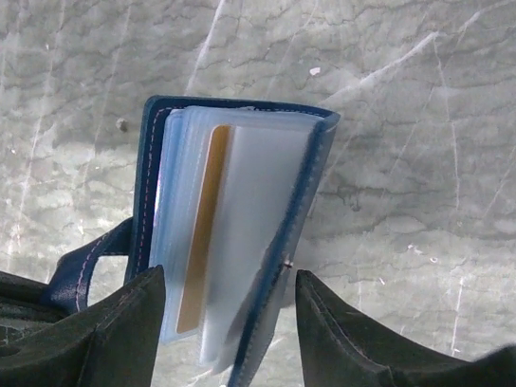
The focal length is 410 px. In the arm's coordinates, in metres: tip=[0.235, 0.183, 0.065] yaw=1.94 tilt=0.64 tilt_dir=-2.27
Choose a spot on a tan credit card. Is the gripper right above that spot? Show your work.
Tan credit card: at (191, 308)
Going straight down, the gripper lands at: (228, 277)
Error right in the picture ≈ -0.013 m
Error up in the picture ≈ -0.011 m
Picture right, in the arm's axes = (cos(yaw), sin(yaw)) = (cos(1.94), sin(1.94)) = (-0.361, 0.933)
Picture up, in the arm's axes = (-sin(yaw), cos(yaw)) = (-0.933, -0.361)
Move = error right × picture right + error up × picture up = -0.013 × (-0.361, 0.933) + (-0.011) × (-0.933, -0.361) = (0.015, -0.008) m
New position = tip + move = (0.235, 0.183) + (0.015, -0.008) = (0.250, 0.175) m
Distance to move = √(0.015² + (-0.008)²) = 0.017 m
Lined up (within 0.02 m)? 0.017 < 0.02, so yes
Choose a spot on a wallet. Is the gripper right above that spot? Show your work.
Wallet: at (232, 152)
Going straight down, the gripper lands at: (228, 277)
Error right in the picture ≈ 0.005 m
Error up in the picture ≈ 0.047 m
Picture right, in the arm's axes = (cos(yaw), sin(yaw)) = (cos(1.94), sin(1.94)) = (-0.361, 0.933)
Picture up, in the arm's axes = (-sin(yaw), cos(yaw)) = (-0.933, -0.361)
Move = error right × picture right + error up × picture up = 0.005 × (-0.361, 0.933) + 0.047 × (-0.933, -0.361) = (-0.046, -0.012) m
New position = tip + move = (0.235, 0.183) + (-0.046, -0.012) = (0.189, 0.171) m
Distance to move = √((-0.046)² + (-0.012)²) = 0.048 m
Lined up (within 0.02 m)? 0.048 ≥ 0.02, so no
